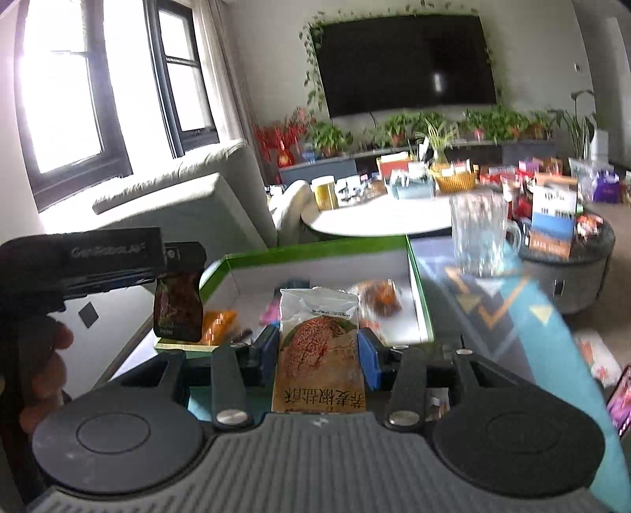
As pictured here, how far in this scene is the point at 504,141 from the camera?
1.96 meters

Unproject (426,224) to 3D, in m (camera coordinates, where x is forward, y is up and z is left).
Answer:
(0.787, 0.108, -0.303)

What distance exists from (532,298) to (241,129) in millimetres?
2474

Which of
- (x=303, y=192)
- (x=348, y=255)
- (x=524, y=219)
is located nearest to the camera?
(x=348, y=255)

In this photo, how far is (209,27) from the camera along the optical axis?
1.75 meters

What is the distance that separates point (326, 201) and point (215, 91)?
68.46 inches

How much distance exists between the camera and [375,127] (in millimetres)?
2351

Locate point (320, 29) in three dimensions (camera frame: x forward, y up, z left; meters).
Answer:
(1.939, 2.009, -0.020)

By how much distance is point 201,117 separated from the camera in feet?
6.96

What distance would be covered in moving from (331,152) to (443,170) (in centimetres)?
152.1

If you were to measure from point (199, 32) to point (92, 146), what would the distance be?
1503 millimetres

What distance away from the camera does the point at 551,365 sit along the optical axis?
202 millimetres

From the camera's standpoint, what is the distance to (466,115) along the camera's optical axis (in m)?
2.13

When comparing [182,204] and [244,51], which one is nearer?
[182,204]

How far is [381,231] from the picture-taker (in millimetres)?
803

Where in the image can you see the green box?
(419, 292)

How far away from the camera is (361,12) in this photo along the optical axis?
183.0 cm

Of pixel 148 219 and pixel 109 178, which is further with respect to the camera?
pixel 109 178
